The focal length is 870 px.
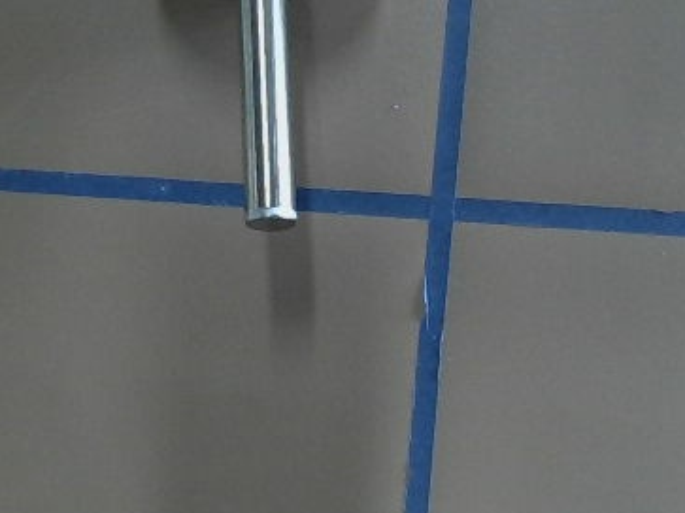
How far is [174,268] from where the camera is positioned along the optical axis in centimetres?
37.5

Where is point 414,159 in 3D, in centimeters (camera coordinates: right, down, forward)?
(3.0, -4.0, 36.5)

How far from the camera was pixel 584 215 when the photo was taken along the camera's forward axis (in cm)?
35.2

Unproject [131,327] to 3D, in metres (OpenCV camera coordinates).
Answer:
(-0.089, 0.030, 0.375)

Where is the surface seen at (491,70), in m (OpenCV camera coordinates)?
(0.062, -0.076, 0.364)

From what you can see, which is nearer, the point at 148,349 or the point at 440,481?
the point at 440,481

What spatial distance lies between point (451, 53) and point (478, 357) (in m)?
0.126

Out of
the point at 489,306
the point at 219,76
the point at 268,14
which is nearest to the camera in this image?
the point at 268,14

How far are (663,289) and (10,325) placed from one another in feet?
0.901

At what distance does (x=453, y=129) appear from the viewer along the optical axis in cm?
36.4

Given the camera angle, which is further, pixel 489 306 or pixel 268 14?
pixel 489 306

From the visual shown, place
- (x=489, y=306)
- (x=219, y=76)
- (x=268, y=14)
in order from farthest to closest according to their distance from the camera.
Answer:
(x=219, y=76) > (x=489, y=306) > (x=268, y=14)

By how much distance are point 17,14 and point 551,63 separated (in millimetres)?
231

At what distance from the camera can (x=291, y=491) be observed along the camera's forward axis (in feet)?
1.171

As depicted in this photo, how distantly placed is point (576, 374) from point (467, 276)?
60 mm

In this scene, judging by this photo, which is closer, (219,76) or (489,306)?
(489,306)

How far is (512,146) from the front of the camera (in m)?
0.360

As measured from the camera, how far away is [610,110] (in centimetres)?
35.6

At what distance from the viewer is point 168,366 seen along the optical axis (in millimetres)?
371

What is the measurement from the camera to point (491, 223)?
0.357 meters

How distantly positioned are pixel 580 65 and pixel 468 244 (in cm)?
8.6

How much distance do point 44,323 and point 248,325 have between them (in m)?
0.089

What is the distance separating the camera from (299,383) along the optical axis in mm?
362
